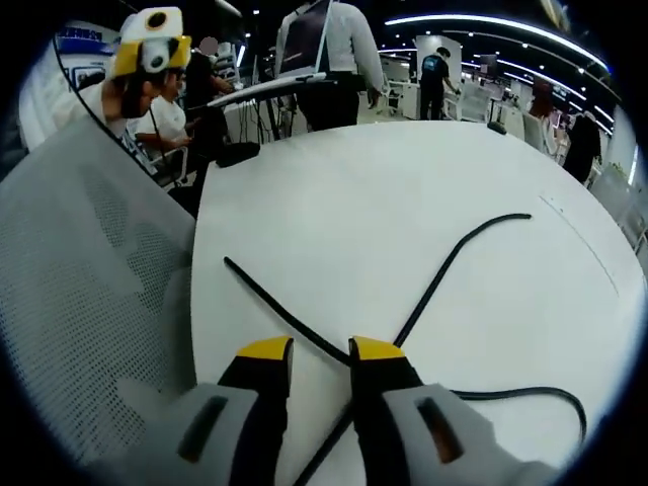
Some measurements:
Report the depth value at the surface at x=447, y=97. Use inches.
77.2 inches
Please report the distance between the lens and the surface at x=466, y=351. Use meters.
0.116 meters
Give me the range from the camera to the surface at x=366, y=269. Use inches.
7.1 inches
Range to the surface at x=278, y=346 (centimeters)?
9.7 centimeters
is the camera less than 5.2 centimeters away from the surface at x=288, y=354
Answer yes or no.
no
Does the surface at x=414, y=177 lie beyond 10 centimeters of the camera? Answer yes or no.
yes
